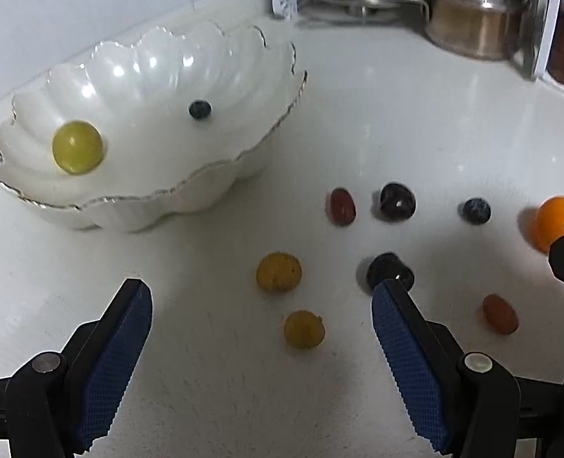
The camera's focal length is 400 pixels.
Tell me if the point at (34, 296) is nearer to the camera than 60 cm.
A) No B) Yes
B
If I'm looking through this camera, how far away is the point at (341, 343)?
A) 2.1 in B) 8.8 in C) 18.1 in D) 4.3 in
B
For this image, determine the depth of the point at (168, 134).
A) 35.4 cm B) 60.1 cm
A
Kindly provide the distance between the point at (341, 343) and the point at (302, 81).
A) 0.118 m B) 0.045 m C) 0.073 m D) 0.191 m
D
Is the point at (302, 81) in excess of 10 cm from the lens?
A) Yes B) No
A
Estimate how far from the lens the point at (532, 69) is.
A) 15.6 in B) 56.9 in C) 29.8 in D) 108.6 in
A
